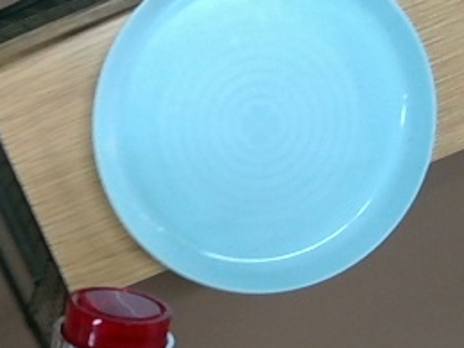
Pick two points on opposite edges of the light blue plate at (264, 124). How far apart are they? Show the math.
Physical size ~ 18.4 cm
Edge pixels: (94, 120), (434, 120)
Apparent size = 434 - 94 = 340 px
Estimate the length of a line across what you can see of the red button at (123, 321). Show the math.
Physical size ~ 2.2 cm
Edge pixels: (63, 321), (169, 321)
Apparent size = 169 - 63 = 106 px
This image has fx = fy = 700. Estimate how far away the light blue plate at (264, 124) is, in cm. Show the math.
Depth = focal length * physical size / apparent size = 700 * 18.4 / 340 = 37.9 cm
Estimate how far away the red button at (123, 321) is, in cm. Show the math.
Depth = focal length * physical size / apparent size = 700 * 2.2 / 106 = 14.5 cm
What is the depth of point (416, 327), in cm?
59.5
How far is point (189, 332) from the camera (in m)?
0.586
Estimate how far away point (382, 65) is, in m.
0.379
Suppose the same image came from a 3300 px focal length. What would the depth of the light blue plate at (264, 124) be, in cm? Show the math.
Depth = focal length * physical size / apparent size = 3300 * 18.4 / 340 = 178.6 cm
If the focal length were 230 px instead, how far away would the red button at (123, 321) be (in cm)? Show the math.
Depth = focal length * physical size / apparent size = 230 * 2.2 / 106 = 4.8 cm
